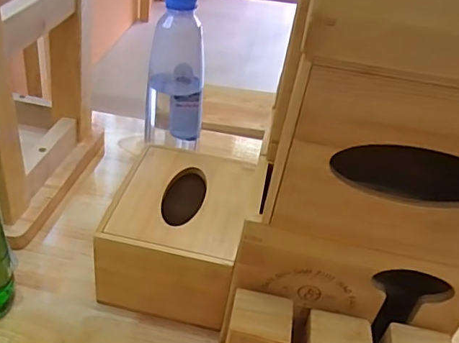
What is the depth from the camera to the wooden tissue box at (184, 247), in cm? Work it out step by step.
Edges: (190, 150), (149, 314)
Actual size parallel to the image plane ≈ 16.5 cm
Size in the image = sqrt((190 - 149)^2 + (314 - 150)^2) = 169 px
Focal length ≈ 500 px
Distance = focal length * actual size / size in the image = 500 * 16.5 / 169 = 48.8 cm
